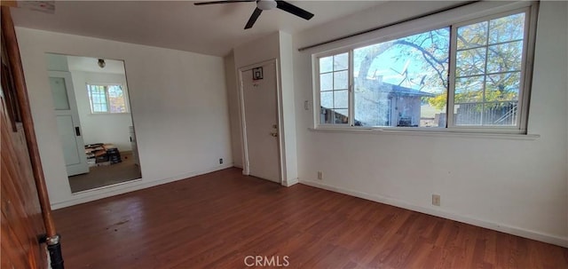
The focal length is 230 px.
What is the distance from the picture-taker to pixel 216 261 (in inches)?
75.2

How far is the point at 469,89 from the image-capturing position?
2201 millimetres

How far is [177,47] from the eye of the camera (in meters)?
3.94

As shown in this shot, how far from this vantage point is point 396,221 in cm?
242

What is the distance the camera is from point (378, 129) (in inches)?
111

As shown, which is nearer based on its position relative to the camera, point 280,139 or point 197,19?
point 197,19

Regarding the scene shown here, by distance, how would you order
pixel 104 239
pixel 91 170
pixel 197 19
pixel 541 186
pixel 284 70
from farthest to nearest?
pixel 91 170 → pixel 284 70 → pixel 197 19 → pixel 104 239 → pixel 541 186

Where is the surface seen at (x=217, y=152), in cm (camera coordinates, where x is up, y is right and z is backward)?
(-38, -141, -481)

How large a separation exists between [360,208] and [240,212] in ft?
4.85

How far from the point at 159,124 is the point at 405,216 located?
400 cm

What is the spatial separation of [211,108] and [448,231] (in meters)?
4.22

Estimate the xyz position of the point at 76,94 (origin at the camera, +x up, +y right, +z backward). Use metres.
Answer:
(1.02, -5.29, -5.77)

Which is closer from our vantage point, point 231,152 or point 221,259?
point 221,259

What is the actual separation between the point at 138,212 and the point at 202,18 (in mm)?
2601

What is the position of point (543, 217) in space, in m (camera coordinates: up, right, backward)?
(-0.72, 2.24, -1.94)

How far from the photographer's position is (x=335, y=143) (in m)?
3.26

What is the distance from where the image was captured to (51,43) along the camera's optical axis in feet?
9.80

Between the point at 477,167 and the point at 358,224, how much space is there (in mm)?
1278

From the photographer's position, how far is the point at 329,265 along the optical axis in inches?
71.1

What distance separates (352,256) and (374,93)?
193cm

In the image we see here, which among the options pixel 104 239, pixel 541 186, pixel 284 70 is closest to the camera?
pixel 541 186

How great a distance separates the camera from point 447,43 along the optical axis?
230cm
